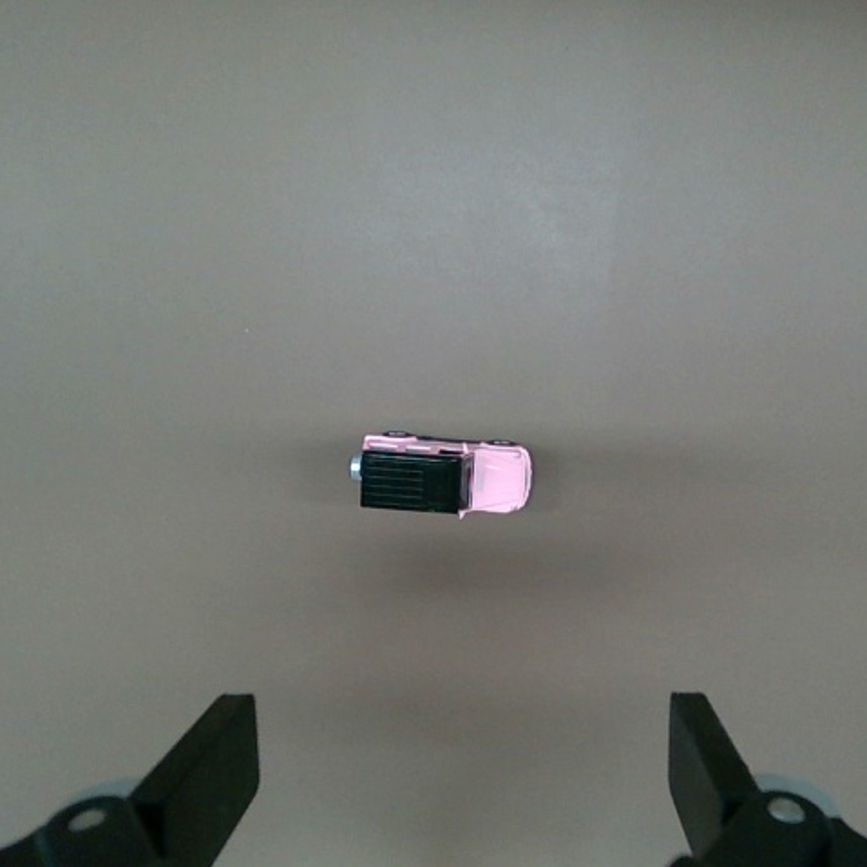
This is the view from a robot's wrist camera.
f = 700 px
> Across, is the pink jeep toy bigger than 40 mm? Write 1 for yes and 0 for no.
1
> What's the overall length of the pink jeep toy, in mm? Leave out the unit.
130
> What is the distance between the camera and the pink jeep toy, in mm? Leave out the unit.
492
